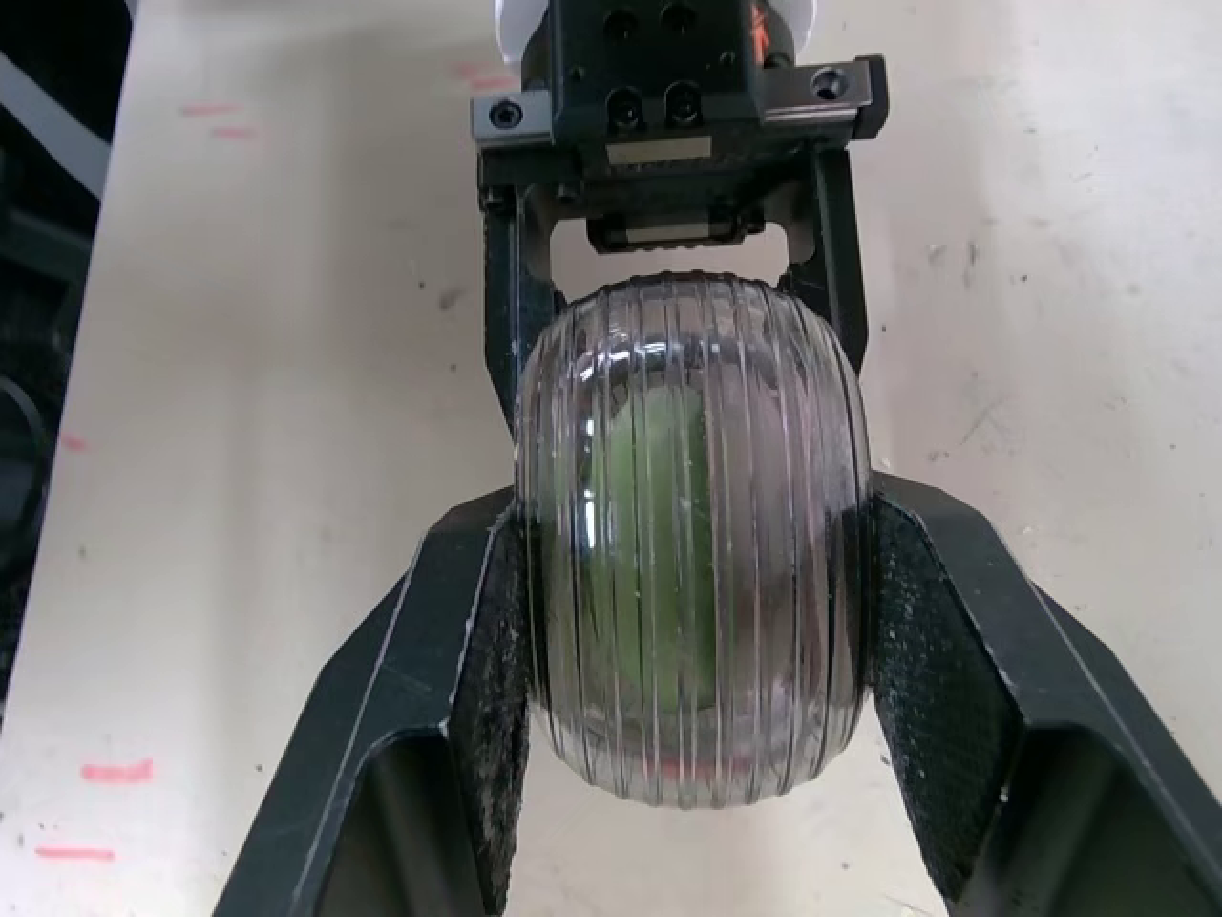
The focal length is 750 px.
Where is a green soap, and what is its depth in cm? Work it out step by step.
Location: (652, 505)
Edges: (644, 396), (658, 698)
Size in pixels = sqrt((658 - 644)**2 + (698 - 396)**2) = 302 px
Physical size ~ 3.4 cm
Depth = focal length * physical size / size in pixels = 750 * 3.4 / 302 = 8.4 cm
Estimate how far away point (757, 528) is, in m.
0.081
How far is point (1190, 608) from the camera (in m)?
0.172
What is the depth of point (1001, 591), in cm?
6.7
